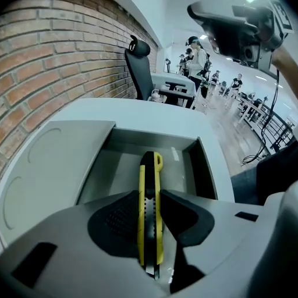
### distance from camera to the utility knife near x=150, y=198?
About 10.0 cm from the camera.

### the depth at the spot at x=102, y=129?
I'd estimate 11.9 cm.

### What's the range from the camera to the spot at x=87, y=121?
The depth is 12.9 cm.

### how far apart the spot at x=67, y=137 and the utility knife near x=150, y=198
14.8 cm or so.

### Is the camera closer to the spot at x=115, y=80 than to the spot at x=128, y=90?
Yes

### How far away from the viewer does the spot at x=68, y=122 sit?
Somewhere near 12.5 cm.

### If I'm looking through this camera, how far away is the spot at x=89, y=147?
The spot at x=89, y=147 sits about 9.7 cm away.

